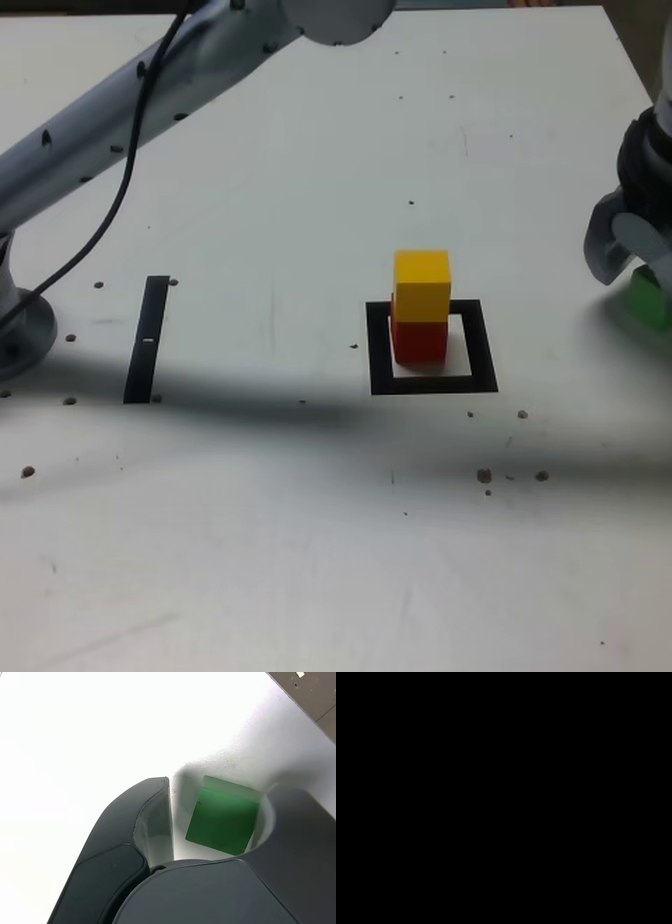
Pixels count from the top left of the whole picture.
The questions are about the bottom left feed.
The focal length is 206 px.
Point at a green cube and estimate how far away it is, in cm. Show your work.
Position in the image: (223, 815)
Edges: (195, 807), (254, 825)
Apparent span = √((254 - 195)² + (825 - 807)²) = 62 px
True span ≈ 3.8 cm
Distance from the camera = focal length × true span / apparent span = 206 × 3.8 / 62 = 12.6 cm
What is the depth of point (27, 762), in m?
0.197
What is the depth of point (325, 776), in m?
0.144
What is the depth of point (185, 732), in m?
0.157
